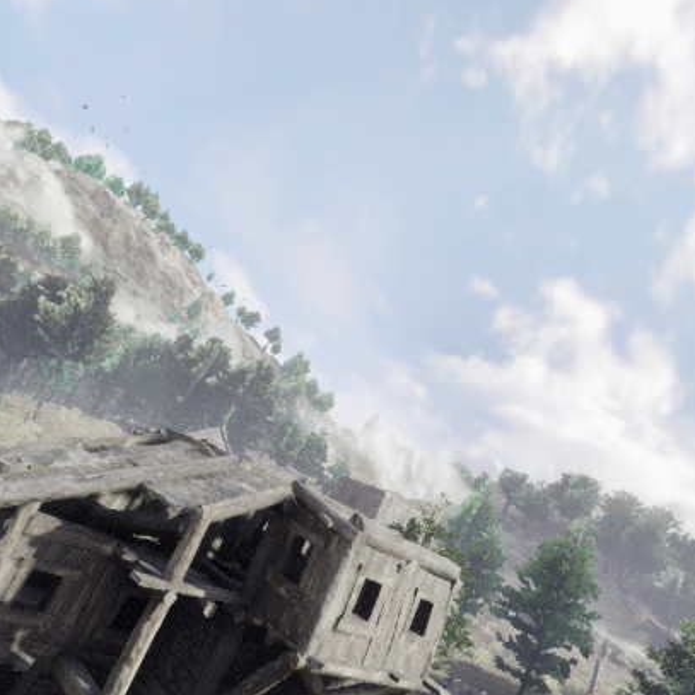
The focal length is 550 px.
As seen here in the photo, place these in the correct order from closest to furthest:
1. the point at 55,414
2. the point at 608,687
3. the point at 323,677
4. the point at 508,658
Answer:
the point at 323,677 → the point at 508,658 → the point at 608,687 → the point at 55,414

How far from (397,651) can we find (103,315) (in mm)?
43277

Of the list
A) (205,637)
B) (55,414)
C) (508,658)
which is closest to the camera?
(205,637)

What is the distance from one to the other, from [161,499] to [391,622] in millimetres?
6152

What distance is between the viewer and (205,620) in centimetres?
1239

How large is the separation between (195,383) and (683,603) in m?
70.7

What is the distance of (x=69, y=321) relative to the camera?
156ft

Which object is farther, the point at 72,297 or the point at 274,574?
the point at 72,297

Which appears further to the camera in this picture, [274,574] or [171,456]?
[171,456]

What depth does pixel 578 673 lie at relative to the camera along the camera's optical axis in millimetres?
44023

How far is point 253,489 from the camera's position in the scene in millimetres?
12750

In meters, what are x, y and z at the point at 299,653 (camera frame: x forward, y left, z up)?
(10.34, 0.98, -6.28)

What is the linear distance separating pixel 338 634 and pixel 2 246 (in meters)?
59.9

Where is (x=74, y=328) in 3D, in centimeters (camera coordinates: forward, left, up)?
(4804, 2424, 131)

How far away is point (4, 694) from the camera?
14915 millimetres

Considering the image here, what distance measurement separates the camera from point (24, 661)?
1060cm

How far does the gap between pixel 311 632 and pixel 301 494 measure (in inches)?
127

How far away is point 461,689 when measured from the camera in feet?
90.3

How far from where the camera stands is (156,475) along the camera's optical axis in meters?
12.8

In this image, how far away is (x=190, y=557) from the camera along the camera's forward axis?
35.8 feet

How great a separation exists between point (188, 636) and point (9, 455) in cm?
665

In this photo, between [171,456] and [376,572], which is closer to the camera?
[376,572]

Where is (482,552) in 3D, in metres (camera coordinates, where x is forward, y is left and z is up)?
(37.63, -9.58, -14.81)
